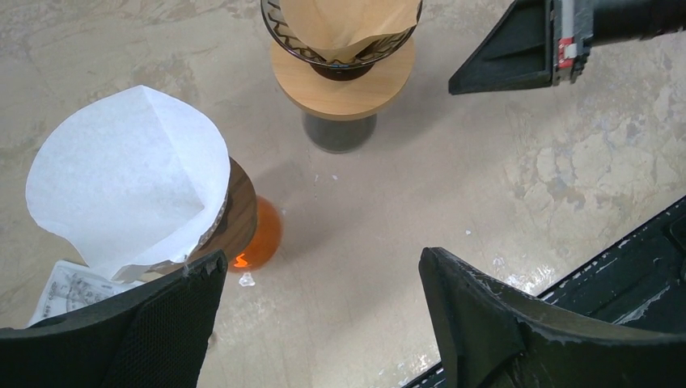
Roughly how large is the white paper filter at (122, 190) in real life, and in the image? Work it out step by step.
Actual size ≈ 9.2 cm
Edges: (75, 247), (193, 107)
Apparent size = √((193 - 75)² + (247 - 107)²) = 183 px
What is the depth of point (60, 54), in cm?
44.8
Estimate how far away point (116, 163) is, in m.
0.209
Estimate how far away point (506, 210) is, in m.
0.402
